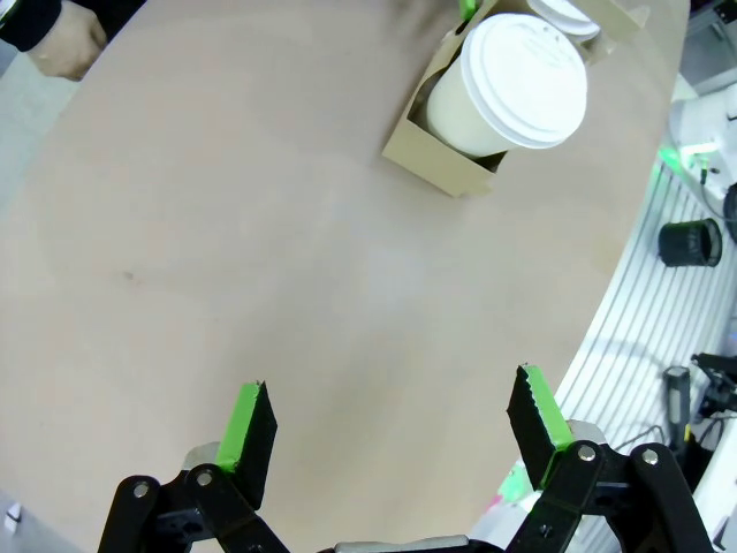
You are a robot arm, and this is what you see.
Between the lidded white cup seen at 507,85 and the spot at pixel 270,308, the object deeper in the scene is the spot at pixel 270,308.
